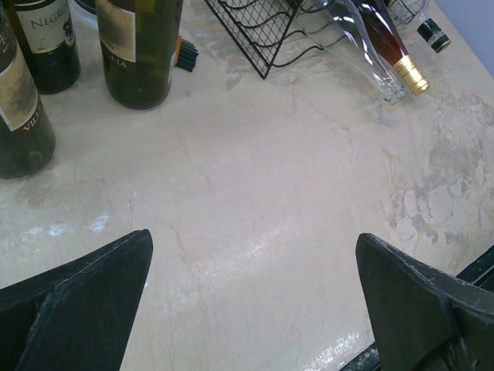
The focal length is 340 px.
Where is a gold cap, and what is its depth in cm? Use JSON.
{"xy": [405, 67], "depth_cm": 55.1}
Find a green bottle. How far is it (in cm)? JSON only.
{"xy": [37, 5], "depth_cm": 28.2}
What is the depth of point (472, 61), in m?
0.711
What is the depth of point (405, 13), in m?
0.602
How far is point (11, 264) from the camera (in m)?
0.306
